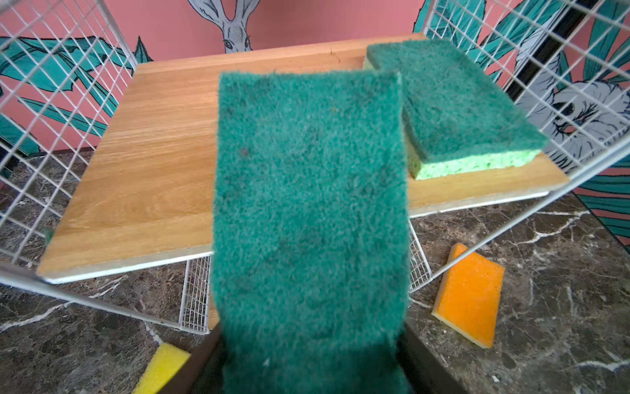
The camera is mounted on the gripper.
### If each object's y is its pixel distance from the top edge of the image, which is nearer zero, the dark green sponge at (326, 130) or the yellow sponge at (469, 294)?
The dark green sponge

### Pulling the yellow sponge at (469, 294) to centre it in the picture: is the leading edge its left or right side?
Left

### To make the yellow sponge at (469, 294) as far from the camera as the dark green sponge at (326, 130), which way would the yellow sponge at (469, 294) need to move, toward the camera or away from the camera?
Toward the camera

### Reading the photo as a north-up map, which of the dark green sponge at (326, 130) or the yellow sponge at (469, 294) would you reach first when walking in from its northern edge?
The dark green sponge

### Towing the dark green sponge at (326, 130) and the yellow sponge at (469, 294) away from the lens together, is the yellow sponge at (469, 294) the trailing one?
No

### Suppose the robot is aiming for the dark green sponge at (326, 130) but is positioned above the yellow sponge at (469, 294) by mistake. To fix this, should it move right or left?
Left

